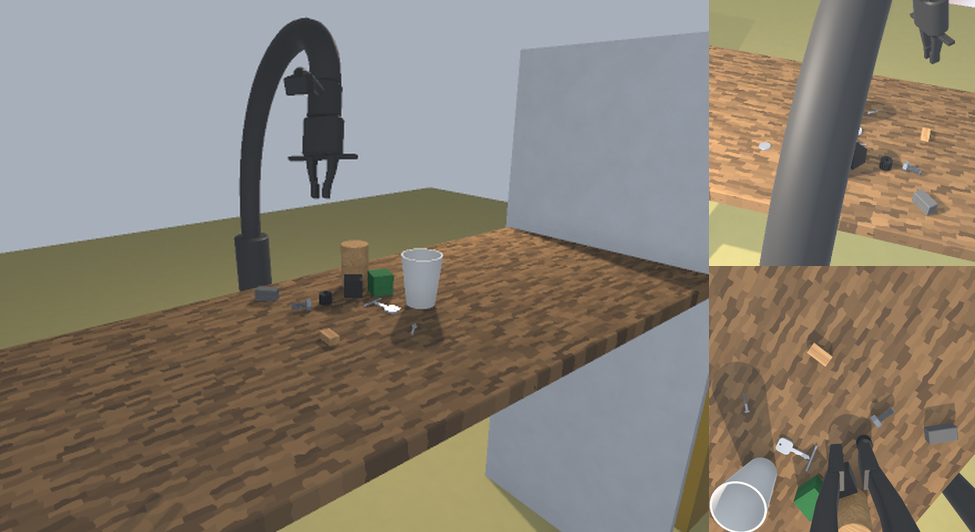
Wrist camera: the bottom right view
Prompt: In the gripper's frame, what's the up/down move from the current aim to the driver bit? Tell me briefly.
Response: Target offset 17 cm down.

Prompt: Which way, and how far, should the hand shift sideways to be centered on the cup? Tell me briefly.
Response: Around 14 cm left.

Prompt: Work out how far the cube at column 808, row 496 is from the camera's viewpoint. Tell me briefly.
Response: That's 36 cm.

Prompt: Is the cup still farther away than 5 cm along the line the tool tip is pointing?
Response: Yes.

Prompt: Should the end effector go left or right so it's aligned with the cylinder? Tell me briefly.
Response: The cylinder? right.

Prompt: How much more must the gripper move forward for its fingers to be level with the key? Tell me briefly.
Response: 18 cm more.

Prompt: How much more forward travel do the fingers need to be level with the block at column 820, row 355? Tell me briefly.
Response: Still 21 cm.

Prompt: Sideways, where's the driver bit compared to the fingertips? Tell me briefly.
Response: 4 cm left.

